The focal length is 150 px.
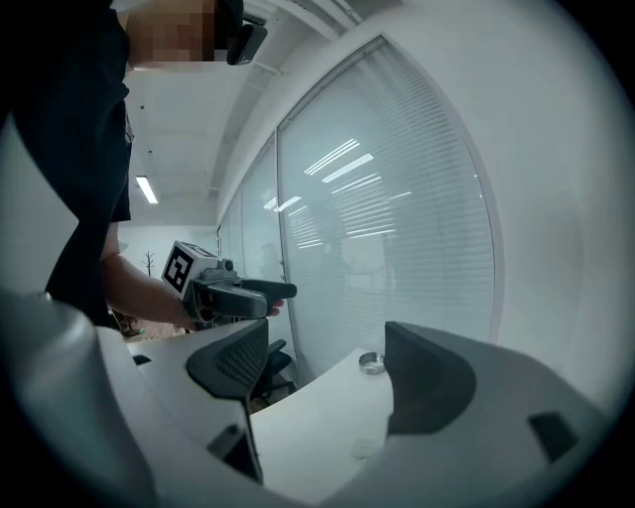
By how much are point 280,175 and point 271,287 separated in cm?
106.5

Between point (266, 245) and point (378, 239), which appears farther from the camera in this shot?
point (266, 245)

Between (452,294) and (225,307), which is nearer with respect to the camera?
(225,307)

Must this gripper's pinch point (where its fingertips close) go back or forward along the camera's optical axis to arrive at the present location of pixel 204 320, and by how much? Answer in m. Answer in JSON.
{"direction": "forward", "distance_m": 0.040}

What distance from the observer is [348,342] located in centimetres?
65.2

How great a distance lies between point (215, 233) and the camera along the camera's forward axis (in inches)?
154.14

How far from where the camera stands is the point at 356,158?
59.3 cm

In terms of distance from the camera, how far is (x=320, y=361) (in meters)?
0.80

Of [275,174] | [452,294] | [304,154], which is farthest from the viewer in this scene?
[275,174]

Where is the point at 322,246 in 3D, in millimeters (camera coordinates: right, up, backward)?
(18, 19, -760)

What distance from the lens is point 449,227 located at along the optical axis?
1.214ft

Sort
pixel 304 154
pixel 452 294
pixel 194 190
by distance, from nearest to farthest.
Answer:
pixel 452 294, pixel 304 154, pixel 194 190

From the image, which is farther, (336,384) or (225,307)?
(336,384)

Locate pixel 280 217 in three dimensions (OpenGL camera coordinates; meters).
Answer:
(-0.281, 0.233, -1.044)

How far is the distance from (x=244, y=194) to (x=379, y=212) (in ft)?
5.80

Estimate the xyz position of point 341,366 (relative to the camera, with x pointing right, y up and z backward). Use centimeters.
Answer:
(8.6, -44.9, -48.8)

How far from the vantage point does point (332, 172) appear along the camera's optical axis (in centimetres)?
69.5

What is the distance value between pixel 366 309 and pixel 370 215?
0.38m

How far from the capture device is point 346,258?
2.155ft

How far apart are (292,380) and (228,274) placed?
131.1cm

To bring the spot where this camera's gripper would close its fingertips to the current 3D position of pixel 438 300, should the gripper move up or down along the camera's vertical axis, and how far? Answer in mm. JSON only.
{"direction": "down", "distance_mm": 109}

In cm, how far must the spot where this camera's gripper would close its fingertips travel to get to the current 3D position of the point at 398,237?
49.1

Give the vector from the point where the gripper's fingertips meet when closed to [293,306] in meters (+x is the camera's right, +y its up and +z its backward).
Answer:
(-0.171, -0.328, -0.868)

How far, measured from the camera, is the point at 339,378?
1.396ft

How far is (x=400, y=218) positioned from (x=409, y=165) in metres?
0.20

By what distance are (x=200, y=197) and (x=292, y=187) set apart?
4521mm

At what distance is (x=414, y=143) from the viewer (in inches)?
16.31
